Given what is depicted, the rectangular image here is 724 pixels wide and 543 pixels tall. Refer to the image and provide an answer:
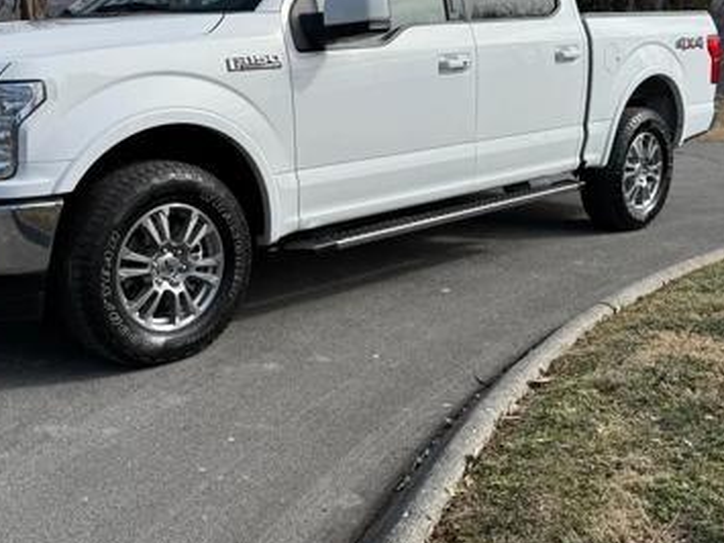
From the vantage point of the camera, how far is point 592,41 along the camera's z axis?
21.5 ft

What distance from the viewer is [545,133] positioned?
20.7ft

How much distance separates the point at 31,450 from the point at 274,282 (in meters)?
2.42

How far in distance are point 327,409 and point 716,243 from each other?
3.80m

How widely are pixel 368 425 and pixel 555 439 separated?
751 mm

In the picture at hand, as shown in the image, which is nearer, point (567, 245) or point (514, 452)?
point (514, 452)

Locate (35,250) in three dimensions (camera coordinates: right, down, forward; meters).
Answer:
(-1.31, -0.08, 4.04)

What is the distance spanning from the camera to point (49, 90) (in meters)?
3.98

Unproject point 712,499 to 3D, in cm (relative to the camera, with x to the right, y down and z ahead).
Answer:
(103, 67, 314)

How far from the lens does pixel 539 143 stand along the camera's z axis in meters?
6.28

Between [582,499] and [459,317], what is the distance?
2252 mm

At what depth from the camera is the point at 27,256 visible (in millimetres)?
4023

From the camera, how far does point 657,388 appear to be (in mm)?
4046

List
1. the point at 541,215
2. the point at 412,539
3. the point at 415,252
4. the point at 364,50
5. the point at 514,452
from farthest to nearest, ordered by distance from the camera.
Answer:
1. the point at 541,215
2. the point at 415,252
3. the point at 364,50
4. the point at 514,452
5. the point at 412,539

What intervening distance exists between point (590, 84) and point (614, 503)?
401cm

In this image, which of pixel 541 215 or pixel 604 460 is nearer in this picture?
pixel 604 460

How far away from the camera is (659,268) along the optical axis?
6255mm

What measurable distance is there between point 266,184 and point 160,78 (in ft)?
2.48

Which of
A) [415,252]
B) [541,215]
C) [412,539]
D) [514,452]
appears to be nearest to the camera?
[412,539]

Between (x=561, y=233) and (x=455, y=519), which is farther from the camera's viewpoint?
(x=561, y=233)

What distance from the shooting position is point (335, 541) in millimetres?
3140

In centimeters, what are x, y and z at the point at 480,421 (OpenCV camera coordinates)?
(43, 54, 381)

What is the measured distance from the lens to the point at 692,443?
11.6 feet
